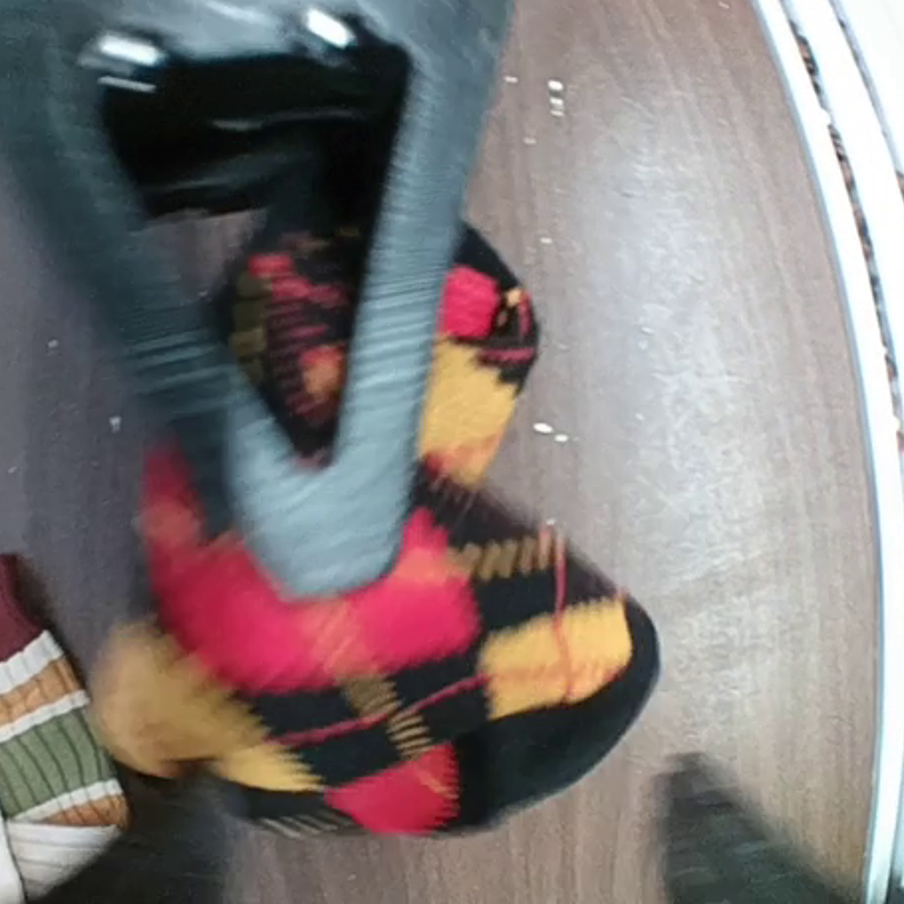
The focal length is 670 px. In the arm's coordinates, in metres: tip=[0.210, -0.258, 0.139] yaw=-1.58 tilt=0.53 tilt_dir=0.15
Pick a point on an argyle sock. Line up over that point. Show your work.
Argyle sock: pixel (434, 696)
Going straight down, the gripper lands at: (447, 779)
Error right in the picture ≈ -0.001 m
Error up in the picture ≈ 0.017 m
Picture right, in the arm's axes = (cos(yaw), sin(yaw)) = (cos(-1.58), sin(-1.58)) = (-0.009, -1.000)
Picture up, in the arm's axes = (-sin(yaw), cos(yaw)) = (1.000, -0.009)
Move = error right · picture right + error up · picture up = -0.001 · (-0.009, -1.000) + 0.017 · (1.000, -0.009) = (0.017, 0.001) m
Target = tip + move = (0.210, -0.258) + (0.017, 0.001) = (0.227, -0.257) m
Length of the move = √(0.017² + 0.001²) = 0.017 m
Lined up before moving (within 0.02 m)? 0.017 < 0.02, so yes
